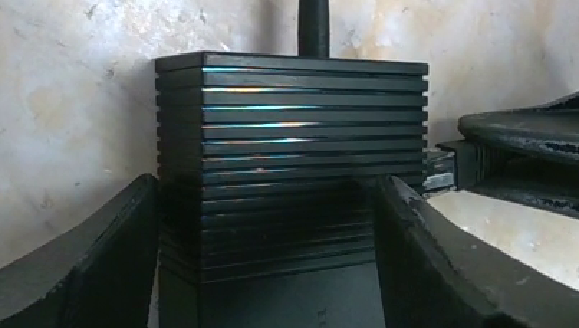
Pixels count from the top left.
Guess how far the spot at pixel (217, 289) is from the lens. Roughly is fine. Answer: about 0.14m
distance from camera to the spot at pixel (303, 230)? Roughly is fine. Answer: about 0.15m
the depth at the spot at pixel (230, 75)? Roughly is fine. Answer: about 0.13m
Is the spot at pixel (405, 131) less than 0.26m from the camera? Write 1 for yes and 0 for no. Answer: 1
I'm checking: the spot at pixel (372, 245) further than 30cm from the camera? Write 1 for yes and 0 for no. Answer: 0
